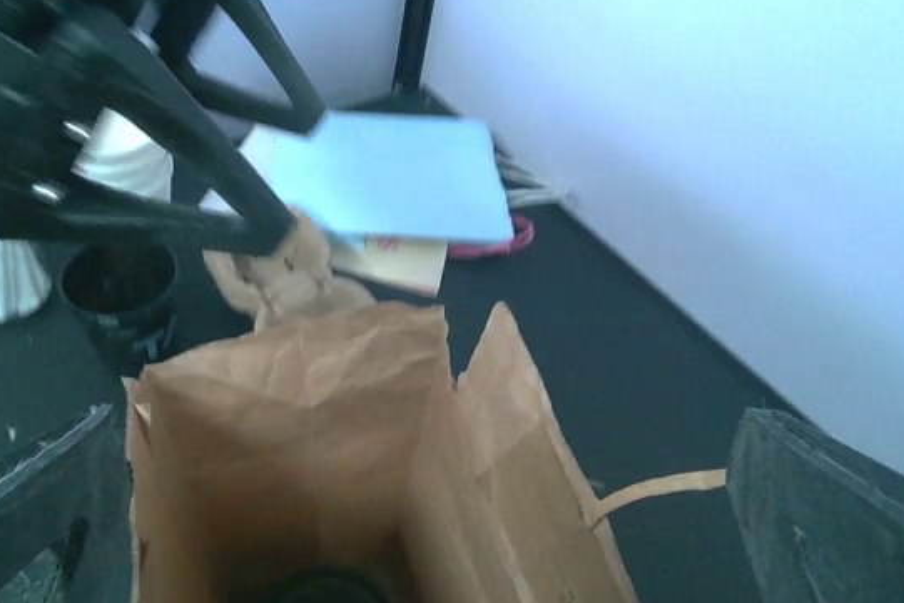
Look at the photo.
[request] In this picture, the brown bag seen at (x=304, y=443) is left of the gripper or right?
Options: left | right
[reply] left
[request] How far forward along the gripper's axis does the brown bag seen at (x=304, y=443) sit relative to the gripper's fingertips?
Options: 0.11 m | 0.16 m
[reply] 0.16 m
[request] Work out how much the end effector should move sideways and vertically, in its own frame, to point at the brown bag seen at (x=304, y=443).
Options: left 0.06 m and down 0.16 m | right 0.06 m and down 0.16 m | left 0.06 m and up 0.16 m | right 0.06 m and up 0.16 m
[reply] left 0.06 m and down 0.16 m
